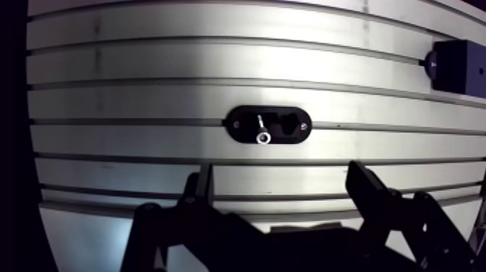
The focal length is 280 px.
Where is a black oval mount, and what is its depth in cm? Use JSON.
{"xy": [286, 122], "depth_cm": 31.9}
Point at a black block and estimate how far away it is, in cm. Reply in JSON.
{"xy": [459, 79], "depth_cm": 27.4}
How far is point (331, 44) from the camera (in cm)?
31.8
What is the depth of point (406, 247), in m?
0.388
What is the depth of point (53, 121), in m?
0.330
